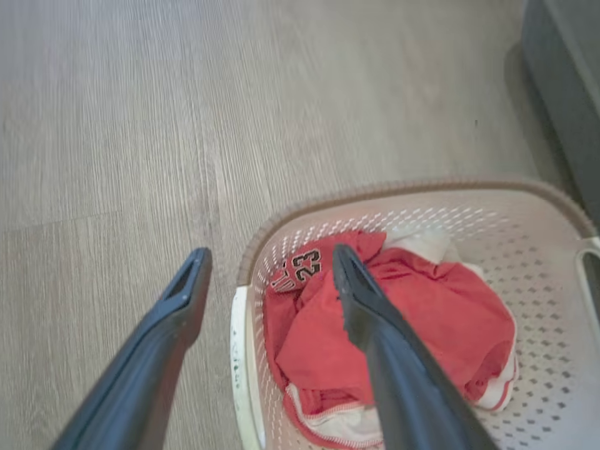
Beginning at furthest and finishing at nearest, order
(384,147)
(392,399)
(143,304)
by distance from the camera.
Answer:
(384,147)
(143,304)
(392,399)

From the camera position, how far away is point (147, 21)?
440 mm

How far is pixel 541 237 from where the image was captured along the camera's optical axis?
0.29 meters

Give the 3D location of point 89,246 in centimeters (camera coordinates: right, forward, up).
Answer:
(-26.2, 36.0, -2.7)

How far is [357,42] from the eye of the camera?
0.47 meters

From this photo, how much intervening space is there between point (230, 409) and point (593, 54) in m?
0.55

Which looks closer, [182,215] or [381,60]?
[182,215]

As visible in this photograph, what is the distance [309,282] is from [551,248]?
223 millimetres

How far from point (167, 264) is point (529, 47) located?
0.55 metres

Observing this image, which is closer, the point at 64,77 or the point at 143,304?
the point at 143,304

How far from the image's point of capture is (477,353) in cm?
31.3

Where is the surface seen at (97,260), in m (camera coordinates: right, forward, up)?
(-0.247, 0.356, -0.044)

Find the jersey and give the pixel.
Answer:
(414, 325)

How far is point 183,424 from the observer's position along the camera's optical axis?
1.072ft

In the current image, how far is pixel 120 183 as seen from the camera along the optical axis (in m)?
0.39

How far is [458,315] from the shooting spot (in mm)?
324

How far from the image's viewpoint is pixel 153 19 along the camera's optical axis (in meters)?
0.44

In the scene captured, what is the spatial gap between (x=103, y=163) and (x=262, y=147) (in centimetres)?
21.6
